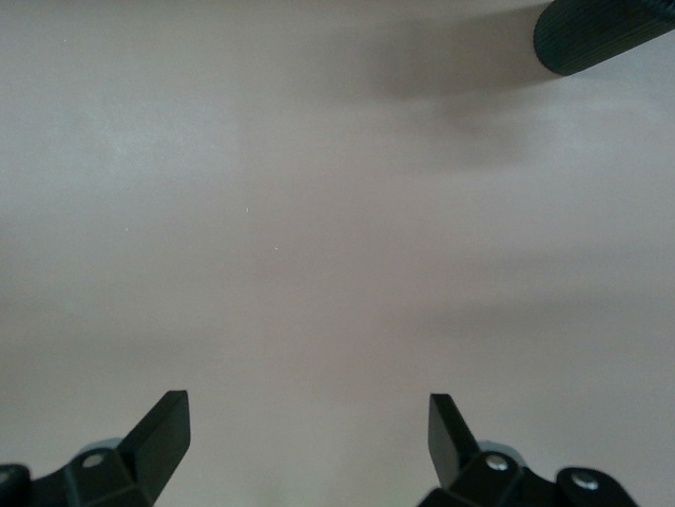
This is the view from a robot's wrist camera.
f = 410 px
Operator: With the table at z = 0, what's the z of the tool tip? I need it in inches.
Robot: about 16.8 inches
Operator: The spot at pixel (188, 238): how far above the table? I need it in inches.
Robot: about 0.0 inches
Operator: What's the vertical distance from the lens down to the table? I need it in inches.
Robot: about 22.7 inches
